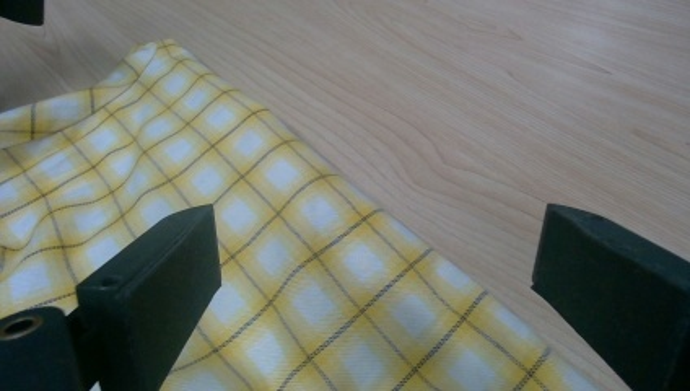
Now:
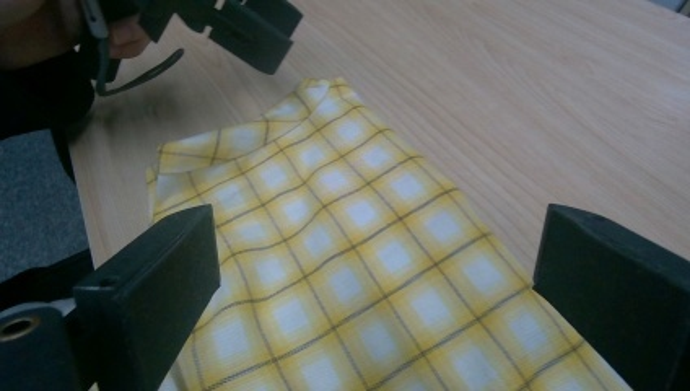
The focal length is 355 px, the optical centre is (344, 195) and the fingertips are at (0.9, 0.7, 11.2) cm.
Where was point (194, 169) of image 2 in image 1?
[12, 145]
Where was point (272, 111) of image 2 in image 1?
[103, 81]
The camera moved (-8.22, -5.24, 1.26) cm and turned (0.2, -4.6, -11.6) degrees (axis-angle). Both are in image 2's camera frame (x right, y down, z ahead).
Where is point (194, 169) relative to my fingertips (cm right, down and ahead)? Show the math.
In image 1: (12, 145)
Lens distortion: small
With the camera's turn undone = (12, 145) rotated by (-0.2, 4.6, 11.6) degrees = (77, 91)
Shift in x = 77 − 194 = -117 px
Pixels from centre = 77 − 344 = -267 px
Depth = (focal length × move right − pixels from centre × move ahead) / shift = (355 × (-8.22) − (-267) × 1.26) / (-117) = (-2918.1 − (-336.42)) / (-117) = -2581.68 / (-117) = 22.1 cm
Right of the camera = (x − centre x) × depth / focal length = (194 − 344) × 22.1 / 355 = -9.3 cm
Down from the camera = (y − centre y) × depth / focal length = (169 − 195) × 22.1 / 355 = -1.6 cm
From the fingertips = (right, down, depth) − fingertips = (-9.3, -1.6, 22.1) − (0.9, 0.7, 11.2) = (-10.2, -2.3, 10.9) cm
Between the fingers? no
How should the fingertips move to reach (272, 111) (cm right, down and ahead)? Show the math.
In image 1: (103, 81)
Lens distortion: small
With the camera's turn undone = (103, 81) rotated by (-0.2, 4.6, 11.6) degrees = (168, 46)
Shift in x = 168 − 272 = -104 px
Pixels from centre = 168 − 344 = -176 px
Depth = (focal length × move right − pixels from centre × move ahead) / shift = (355 × (-8.22) − (-176) × 1.26) / (-104) = (-2918.1 − (-221.76)) / (-104) = -2696.34 / (-104) = 25.9 cm
Right of the camera = (x − centre x) × depth / focal length = (272 − 344) × 25.9 / 355 = -5.3 cm
Down from the camera = (y − centre y) × depth / focal length = (111 − 195) × 25.9 / 355 = -6.1 cm
From the fingertips = (right, down, depth) − fingertips = (-5.3, -6.1, 25.9) − (0.9, 0.7, 11.2) = (-6.2, -6.8, 14.7) cm
Between the fingers? no
